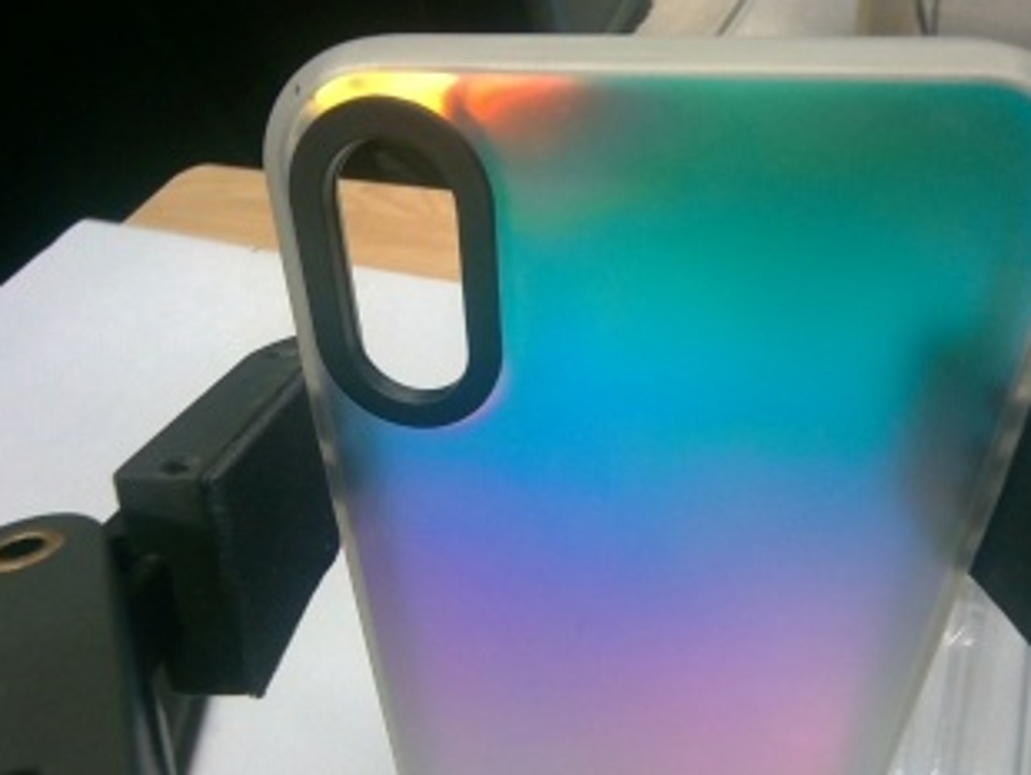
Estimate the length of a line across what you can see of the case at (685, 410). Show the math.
True span ~ 7.4 cm
Endpoints: (314, 410), (1026, 410)
Apparent span = 1026 - 314 = 712 px
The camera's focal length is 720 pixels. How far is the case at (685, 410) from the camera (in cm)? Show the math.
Depth = focal length * true span / apparent span = 720 * 7.4 / 712 = 7.5 cm
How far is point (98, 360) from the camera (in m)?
0.453
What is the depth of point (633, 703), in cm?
9.6
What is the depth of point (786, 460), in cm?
7.7
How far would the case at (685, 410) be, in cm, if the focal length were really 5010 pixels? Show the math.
Depth = focal length * true span / apparent span = 5010 * 7.4 / 712 = 52.1 cm
